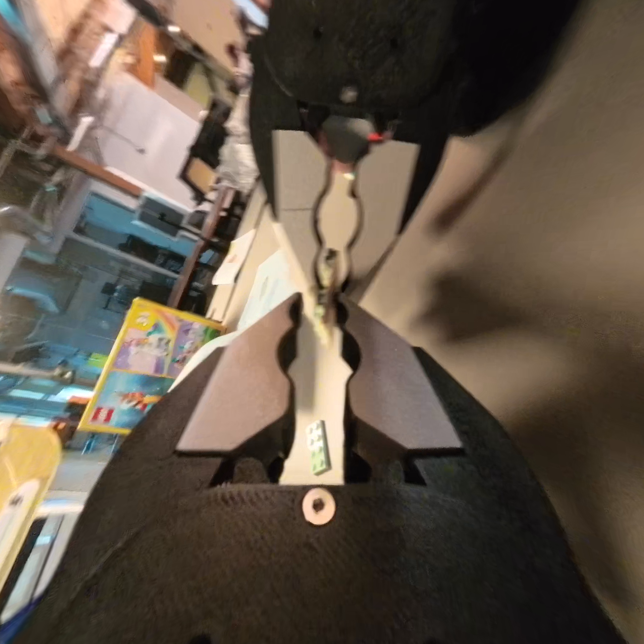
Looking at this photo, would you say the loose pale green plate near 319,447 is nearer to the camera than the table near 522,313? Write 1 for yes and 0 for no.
0
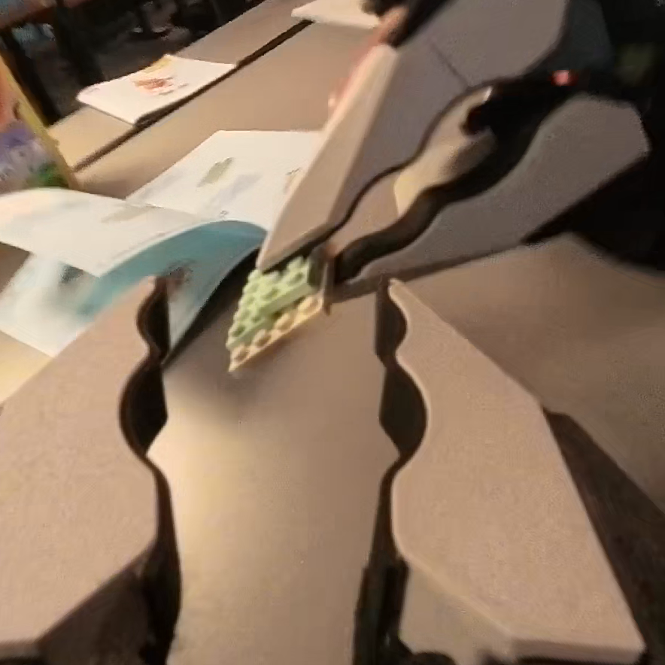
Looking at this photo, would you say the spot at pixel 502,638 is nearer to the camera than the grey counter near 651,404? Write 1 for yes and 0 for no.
1
